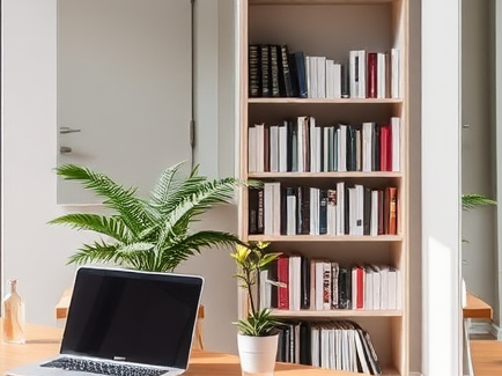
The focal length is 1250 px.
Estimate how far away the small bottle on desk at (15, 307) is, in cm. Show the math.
Endpoints: (12, 279), (14, 342)
Actual size ≈ 19.6 cm
Apparent size = √((14 − 12)² + (342 − 279)²) = 63 px
Depth = focal length × actual size / apparent size = 1250 × 19.6 / 63 = 388.9 cm
